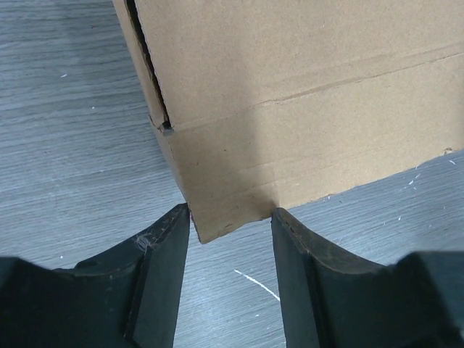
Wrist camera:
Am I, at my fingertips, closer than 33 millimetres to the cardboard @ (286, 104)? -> Nope
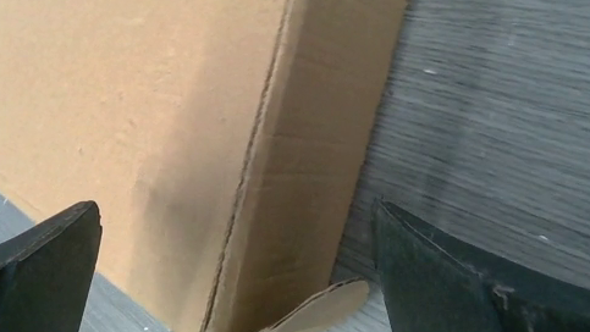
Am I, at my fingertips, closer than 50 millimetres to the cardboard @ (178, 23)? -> Nope
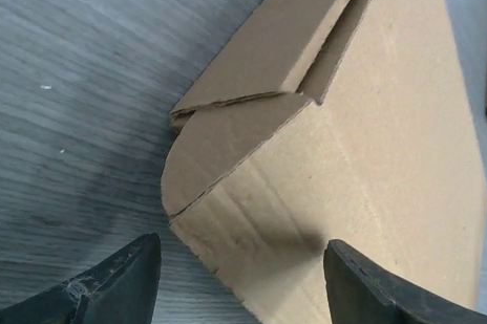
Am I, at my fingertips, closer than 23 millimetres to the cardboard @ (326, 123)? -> Nope
